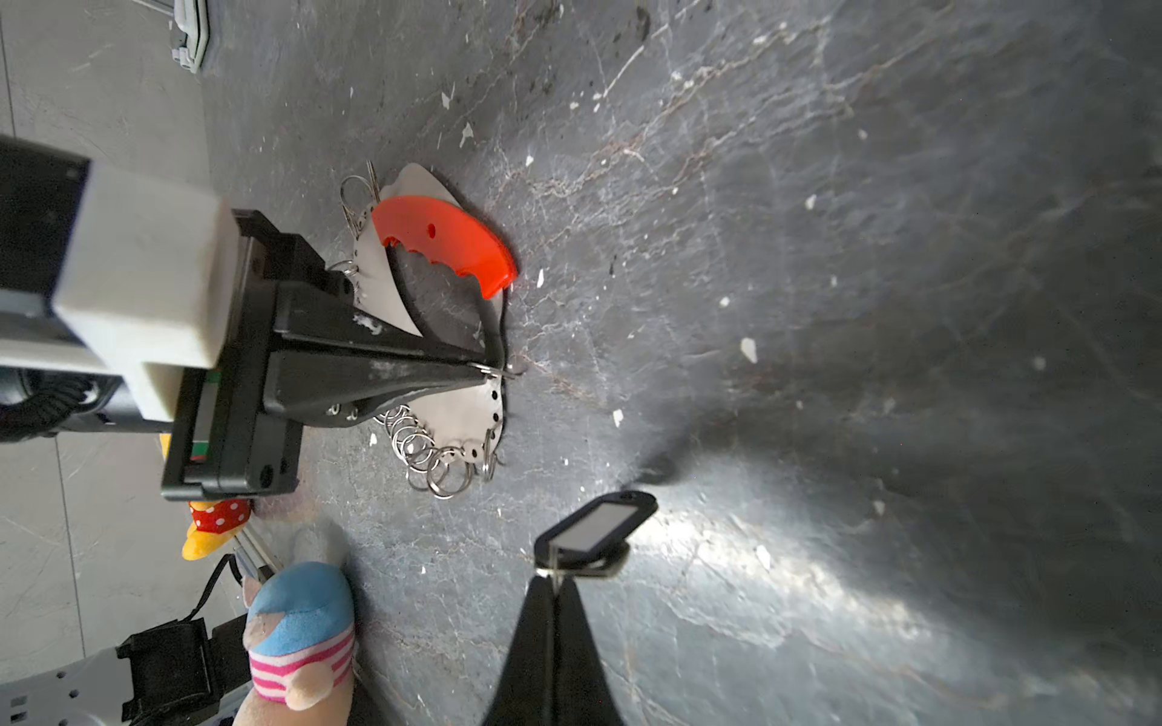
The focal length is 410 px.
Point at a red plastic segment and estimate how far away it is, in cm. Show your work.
Location: (430, 225)
Opposite edges: (434, 262), (462, 210)
Apparent span = √((462 - 434)² + (262 - 210)²) = 59 px
True span ≈ 3.0 cm
Depth = focal length · true span / apparent span = 410 · 3.0 / 59 = 20.8 cm
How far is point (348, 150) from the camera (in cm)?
27.5
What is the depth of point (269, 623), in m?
0.28
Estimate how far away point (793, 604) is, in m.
0.11
